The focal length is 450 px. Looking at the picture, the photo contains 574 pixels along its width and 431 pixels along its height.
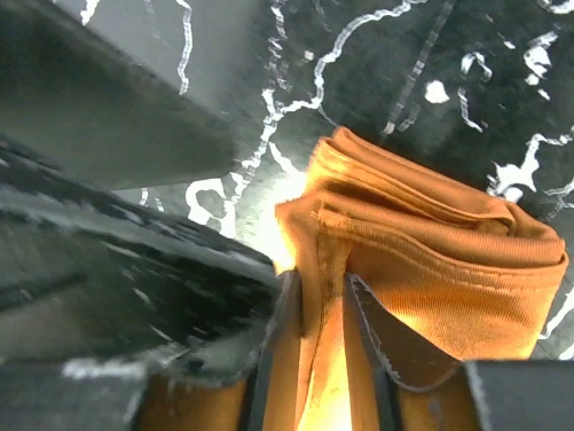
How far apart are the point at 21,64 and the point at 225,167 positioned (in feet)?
0.158

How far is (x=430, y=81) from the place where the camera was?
0.460 feet

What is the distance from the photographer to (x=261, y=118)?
0.558ft

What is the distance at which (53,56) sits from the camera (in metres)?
0.090

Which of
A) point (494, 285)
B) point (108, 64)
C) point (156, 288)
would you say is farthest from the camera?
point (494, 285)

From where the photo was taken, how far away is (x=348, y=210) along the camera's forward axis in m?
0.136

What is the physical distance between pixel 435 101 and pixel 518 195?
3.9 cm

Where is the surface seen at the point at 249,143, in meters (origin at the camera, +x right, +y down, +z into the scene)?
(-0.014, -0.027, 0.174)

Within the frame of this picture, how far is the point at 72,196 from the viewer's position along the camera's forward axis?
5.7cm

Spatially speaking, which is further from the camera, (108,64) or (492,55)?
(492,55)

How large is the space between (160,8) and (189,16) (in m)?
0.014

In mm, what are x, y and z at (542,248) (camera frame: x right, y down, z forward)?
(73, 9, 123)

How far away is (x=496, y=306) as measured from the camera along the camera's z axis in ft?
0.418

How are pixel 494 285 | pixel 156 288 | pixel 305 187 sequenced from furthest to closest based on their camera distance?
pixel 305 187 → pixel 494 285 → pixel 156 288

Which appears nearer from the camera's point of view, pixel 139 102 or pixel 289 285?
pixel 139 102

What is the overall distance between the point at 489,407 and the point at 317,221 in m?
0.108

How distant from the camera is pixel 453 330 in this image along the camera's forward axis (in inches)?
5.21

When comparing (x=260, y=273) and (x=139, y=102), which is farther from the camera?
(x=139, y=102)

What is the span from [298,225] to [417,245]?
37 mm

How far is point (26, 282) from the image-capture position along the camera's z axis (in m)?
0.059

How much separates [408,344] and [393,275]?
5.1 centimetres

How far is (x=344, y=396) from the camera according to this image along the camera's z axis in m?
0.146

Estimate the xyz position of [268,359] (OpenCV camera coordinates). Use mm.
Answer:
(-3, 27, 85)
